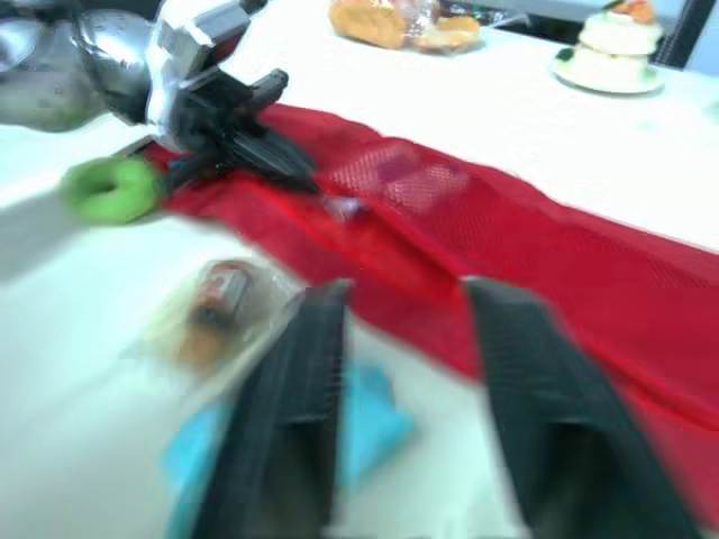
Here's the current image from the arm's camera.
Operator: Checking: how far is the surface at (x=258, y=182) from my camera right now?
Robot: 32.0 centimeters.
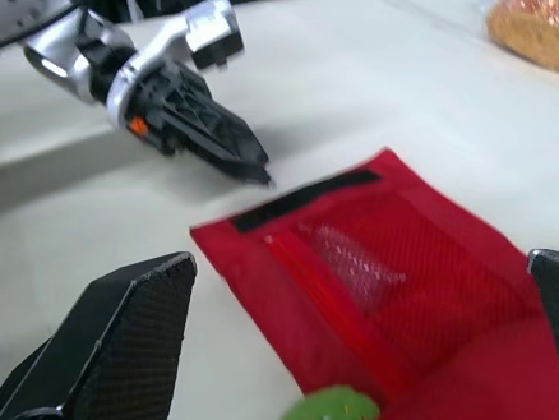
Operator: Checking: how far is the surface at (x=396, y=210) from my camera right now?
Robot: 36.4 centimeters.
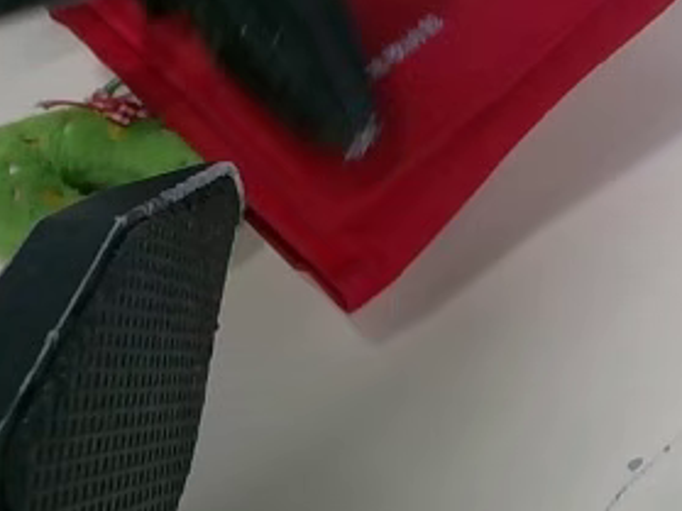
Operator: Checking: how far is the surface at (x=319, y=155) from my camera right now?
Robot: 23.1 centimeters.
